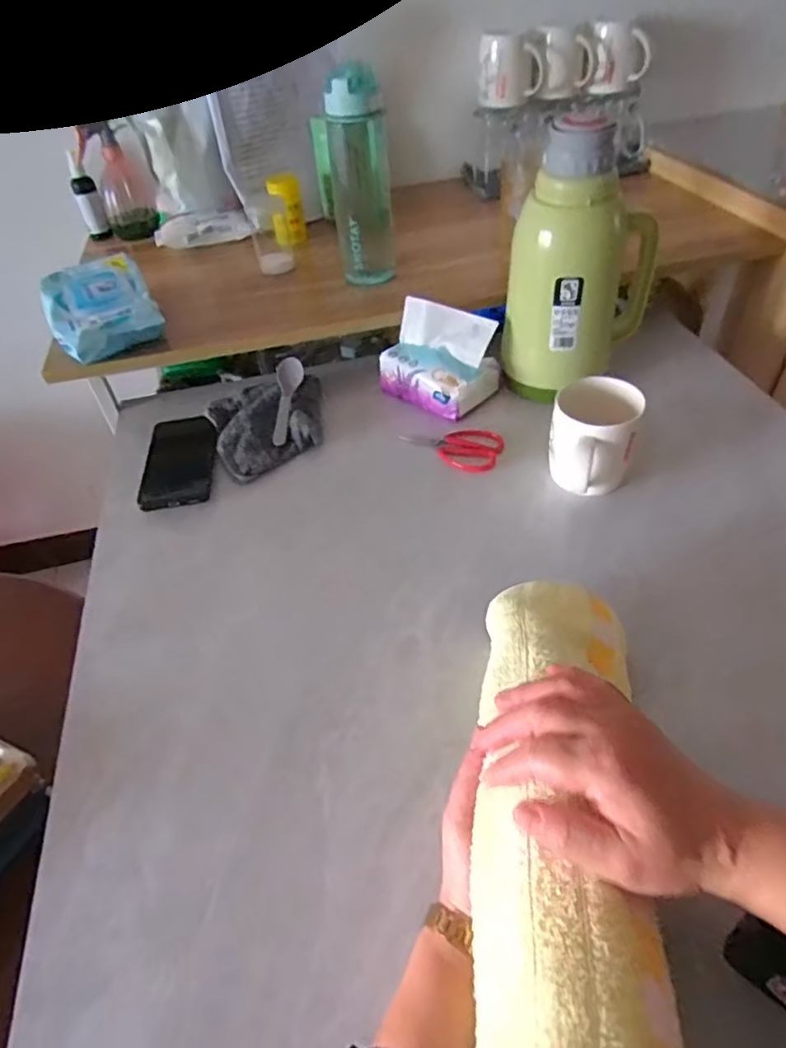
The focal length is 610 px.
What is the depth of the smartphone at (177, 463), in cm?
71.2
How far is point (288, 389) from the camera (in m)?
0.719
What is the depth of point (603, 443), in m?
0.568
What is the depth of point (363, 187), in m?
0.711
